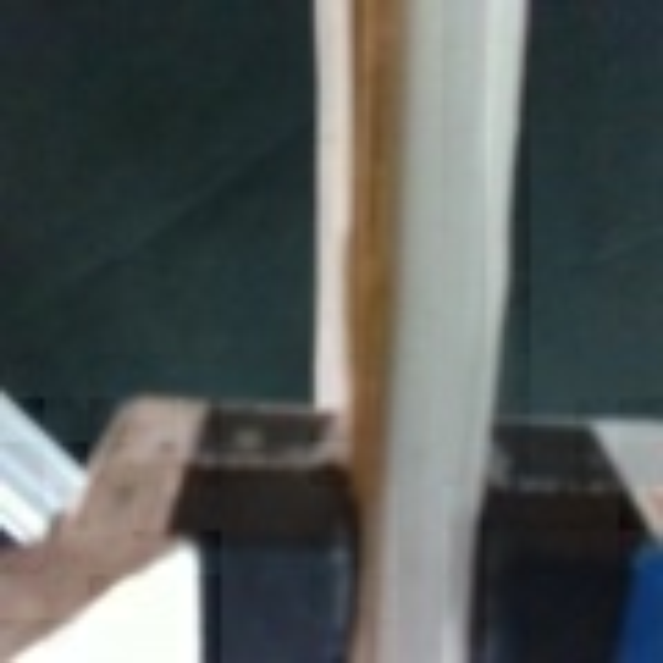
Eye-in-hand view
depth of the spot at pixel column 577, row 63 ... 50.8 cm
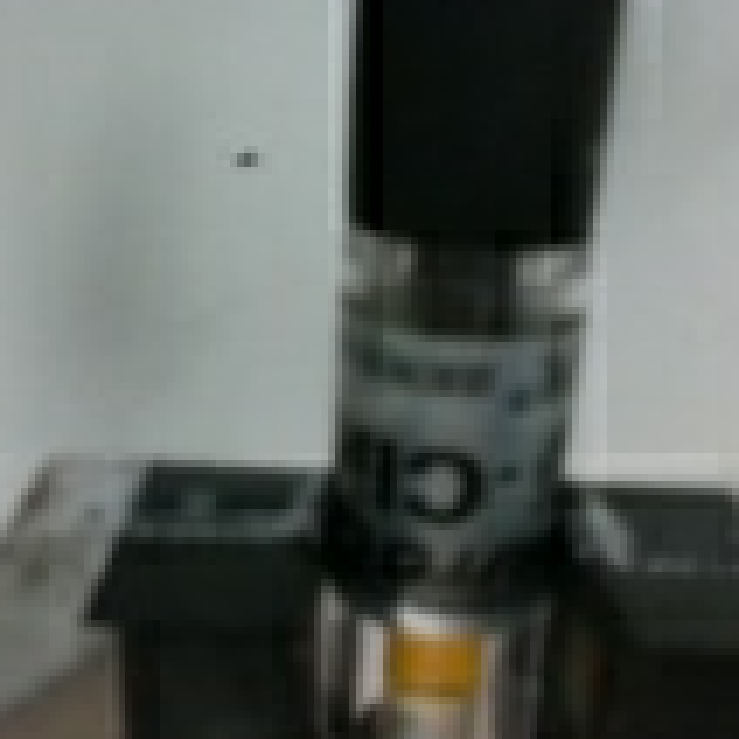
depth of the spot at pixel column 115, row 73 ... 17.1 cm
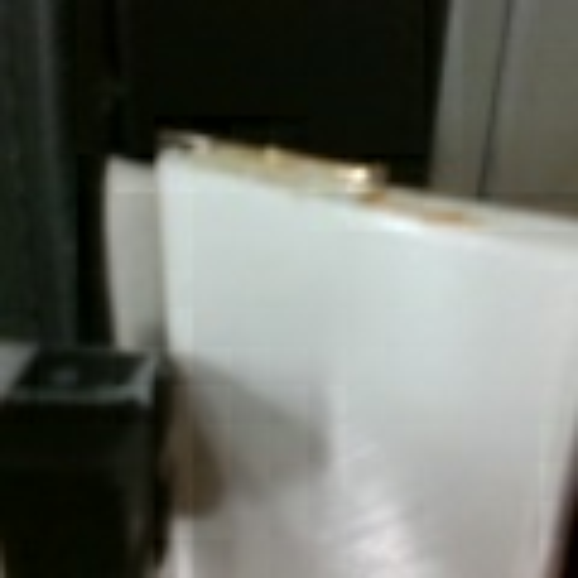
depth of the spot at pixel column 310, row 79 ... 7.1 cm
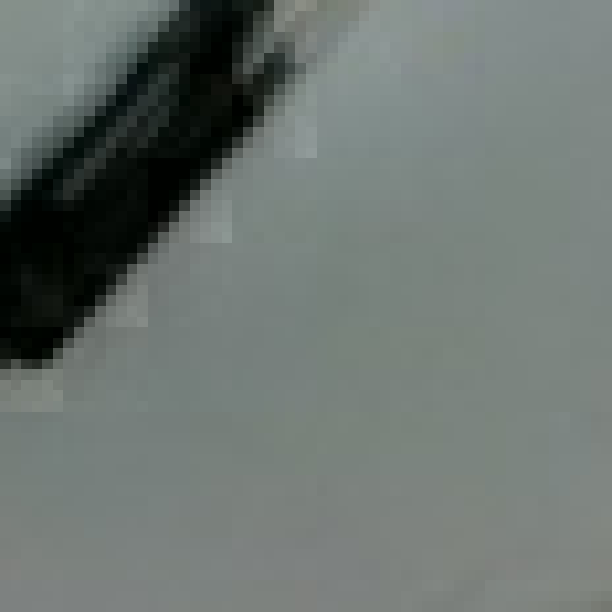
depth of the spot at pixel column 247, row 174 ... 19.5 cm
